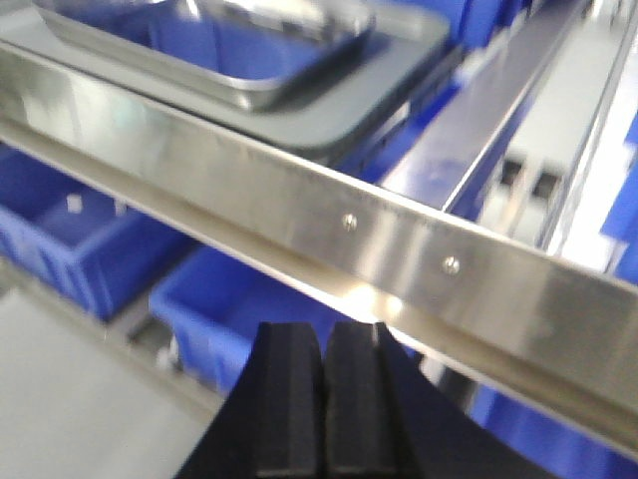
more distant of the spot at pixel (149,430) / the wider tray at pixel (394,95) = spot at pixel (149,430)
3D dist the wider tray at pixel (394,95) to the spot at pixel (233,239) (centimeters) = 16.0
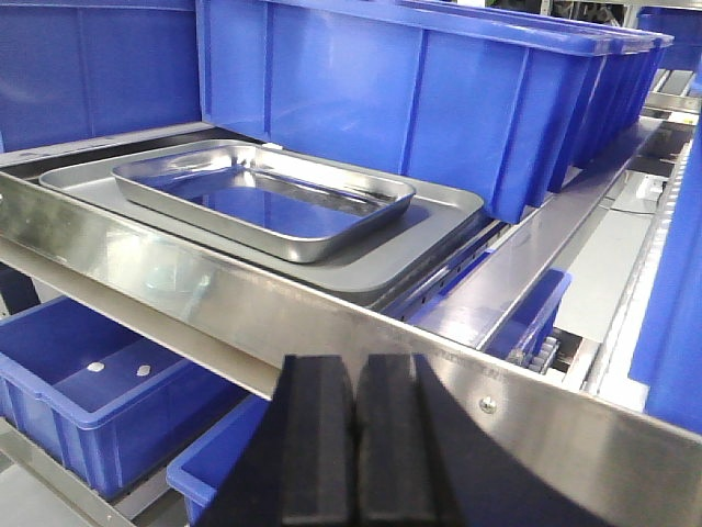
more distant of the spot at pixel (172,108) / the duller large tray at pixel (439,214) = spot at pixel (172,108)
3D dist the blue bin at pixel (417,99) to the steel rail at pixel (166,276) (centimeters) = 28.4
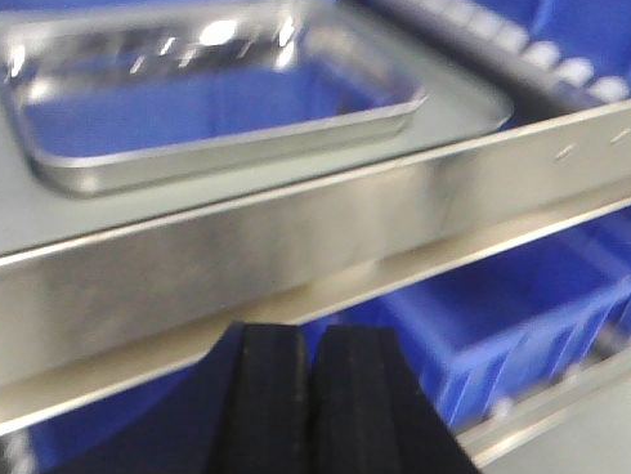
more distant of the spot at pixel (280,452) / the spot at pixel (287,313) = spot at pixel (287,313)
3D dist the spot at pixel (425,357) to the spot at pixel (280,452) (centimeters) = 71.7
